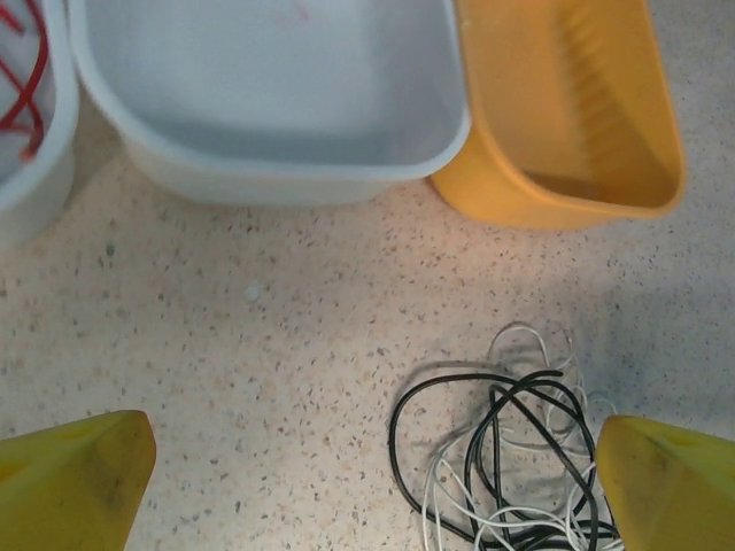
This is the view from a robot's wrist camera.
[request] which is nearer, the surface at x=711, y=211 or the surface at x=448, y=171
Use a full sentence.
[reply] Of the surface at x=448, y=171 and the surface at x=711, y=211, the one nearer the lens is the surface at x=448, y=171.
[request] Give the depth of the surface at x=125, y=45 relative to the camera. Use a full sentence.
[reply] The surface at x=125, y=45 sits 8.2 in from the camera.
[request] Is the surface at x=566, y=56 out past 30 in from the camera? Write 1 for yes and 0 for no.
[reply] 0
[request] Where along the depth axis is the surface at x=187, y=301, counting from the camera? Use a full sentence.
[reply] The range from the camera to the surface at x=187, y=301 is 8.0 in.
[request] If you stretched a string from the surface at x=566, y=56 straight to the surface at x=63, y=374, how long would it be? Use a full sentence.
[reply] A string stretched from the surface at x=566, y=56 to the surface at x=63, y=374 would measure 15.1 in.
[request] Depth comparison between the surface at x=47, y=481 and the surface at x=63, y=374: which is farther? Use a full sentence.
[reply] Of the two, the surface at x=47, y=481 and the surface at x=63, y=374, the farther is the surface at x=63, y=374.
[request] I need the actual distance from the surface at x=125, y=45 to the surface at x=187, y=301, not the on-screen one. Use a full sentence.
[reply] The real-world distance between the surface at x=125, y=45 and the surface at x=187, y=301 is approximately 4.9 in.
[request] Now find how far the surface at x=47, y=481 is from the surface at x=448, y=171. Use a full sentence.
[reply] The real-world distance between the surface at x=448, y=171 and the surface at x=47, y=481 is approximately 8.5 in.
